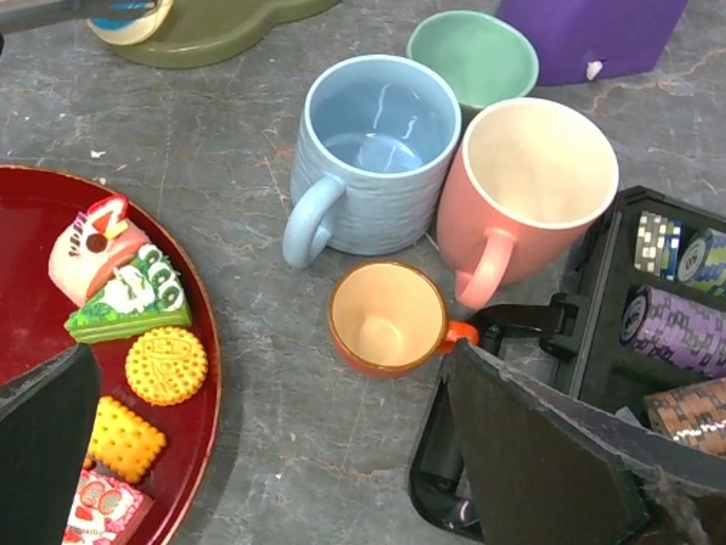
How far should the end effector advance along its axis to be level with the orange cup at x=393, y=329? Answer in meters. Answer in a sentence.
In the pointing direction, the distance still to close between the jaws and the orange cup at x=393, y=329 is 0.120 meters.
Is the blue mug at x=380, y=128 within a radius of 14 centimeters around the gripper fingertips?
No.
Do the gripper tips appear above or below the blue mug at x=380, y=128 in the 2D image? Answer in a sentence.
The gripper tips appear below the blue mug at x=380, y=128 in the 2D image.
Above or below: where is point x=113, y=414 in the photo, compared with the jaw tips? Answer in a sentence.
In the photo, point x=113, y=414 is below the jaw tips.
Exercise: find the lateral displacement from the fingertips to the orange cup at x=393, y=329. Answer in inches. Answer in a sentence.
The sideways correction needed to align the end effector with the orange cup at x=393, y=329 is 2.6 inches to the right.
